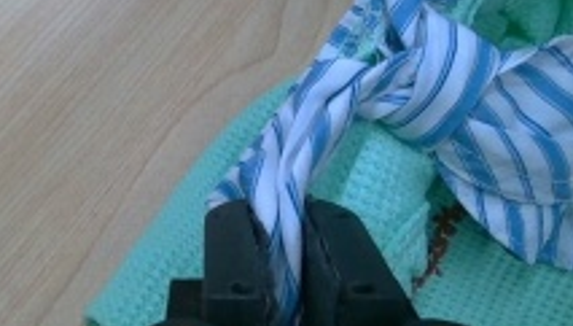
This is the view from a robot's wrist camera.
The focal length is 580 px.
- Work out whether point <442, 276> or the fabric near <286, 249> is the more distant one. Reply in plain English.
- Point <442, 276> lies farther out.
- Estimate depth: point <63, 243>. Reply in plain English.
- 165 mm from the camera.
- Point <402, 111> is how far from the camera? Reply in plain English.
- Roughly 100 mm.
